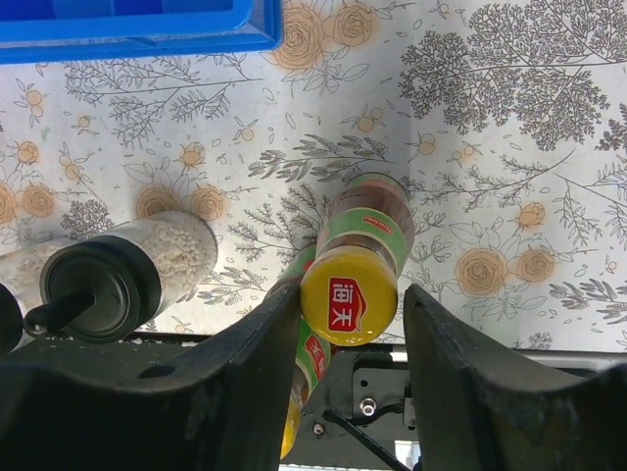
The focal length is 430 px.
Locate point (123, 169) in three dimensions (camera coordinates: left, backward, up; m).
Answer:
(0.150, -0.352, 0.053)

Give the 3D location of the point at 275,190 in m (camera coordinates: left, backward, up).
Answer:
(0.028, -0.333, 0.034)

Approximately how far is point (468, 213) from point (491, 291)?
0.216 feet

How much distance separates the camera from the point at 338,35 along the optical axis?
0.297 m

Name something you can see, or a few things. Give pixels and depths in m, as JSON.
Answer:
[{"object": "slim sauce bottle", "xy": [357, 263], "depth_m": 0.137}]

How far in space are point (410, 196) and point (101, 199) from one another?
0.250 metres

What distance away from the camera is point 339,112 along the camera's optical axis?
1.016ft

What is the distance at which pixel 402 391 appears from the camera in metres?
0.343

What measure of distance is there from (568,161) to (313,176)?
0.609ft

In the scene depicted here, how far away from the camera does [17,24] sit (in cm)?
24.8

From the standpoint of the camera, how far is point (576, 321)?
0.312 metres

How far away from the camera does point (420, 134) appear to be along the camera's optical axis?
0.992ft

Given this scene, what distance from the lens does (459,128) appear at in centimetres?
29.6

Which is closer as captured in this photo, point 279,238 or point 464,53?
point 464,53

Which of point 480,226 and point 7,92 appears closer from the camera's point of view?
point 480,226

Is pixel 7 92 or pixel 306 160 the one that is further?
pixel 7 92

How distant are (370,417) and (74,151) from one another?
326 millimetres

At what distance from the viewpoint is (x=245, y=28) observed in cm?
24.3
